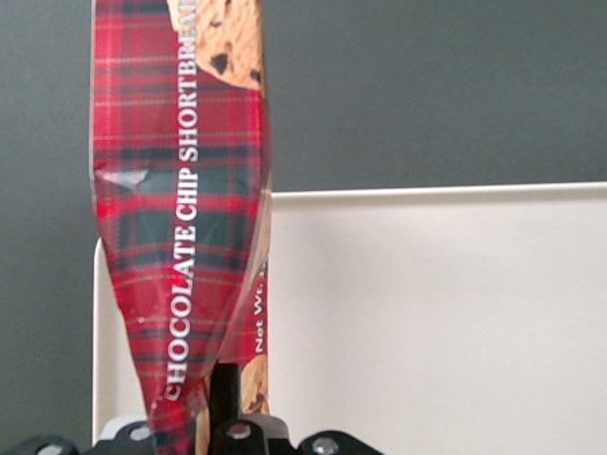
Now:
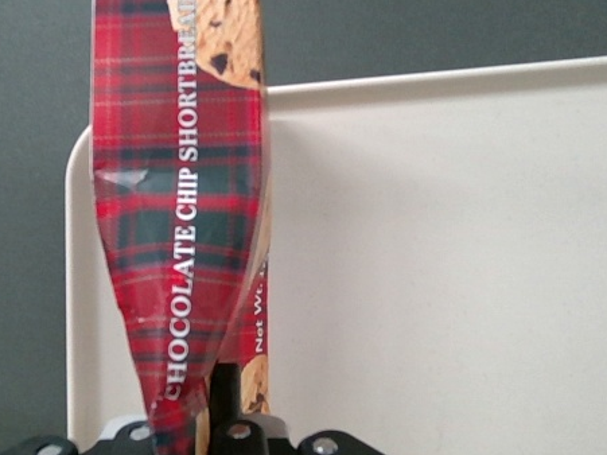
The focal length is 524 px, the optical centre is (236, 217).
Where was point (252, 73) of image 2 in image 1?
moved
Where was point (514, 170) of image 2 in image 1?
[425, 261]
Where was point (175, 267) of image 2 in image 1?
moved
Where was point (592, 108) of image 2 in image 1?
[482, 218]
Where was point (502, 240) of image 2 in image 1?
[414, 313]
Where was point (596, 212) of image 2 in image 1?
[481, 295]
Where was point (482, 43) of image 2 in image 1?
[407, 164]
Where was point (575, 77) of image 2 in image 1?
[471, 195]
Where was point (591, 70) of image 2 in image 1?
[482, 191]
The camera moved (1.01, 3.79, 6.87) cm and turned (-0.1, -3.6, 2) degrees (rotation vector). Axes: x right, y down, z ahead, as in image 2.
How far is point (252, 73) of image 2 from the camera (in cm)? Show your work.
Same point in image 1: it moved, so can't triangulate
Estimated depth ≈ 10.3 cm
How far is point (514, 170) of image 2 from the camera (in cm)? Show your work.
Same point in image 1: (425, 261)
Lens distortion: small
Corrected for the turn = (425, 261) rotated by (0.1, 3.6, -2) degrees = (465, 254)
Shift in y = 254 − 170 = 84 px
Pixels from centre = 254 − 217 = 37 px
Depth = (focal length × move down − pixels from centre × move ahead) ÷ shift = (524 × 3.79 − 37 × 6.87) ÷ 84 = (1985.96 − 254.19) ÷ 84 = 1731.77 ÷ 84 = 20.6 cm
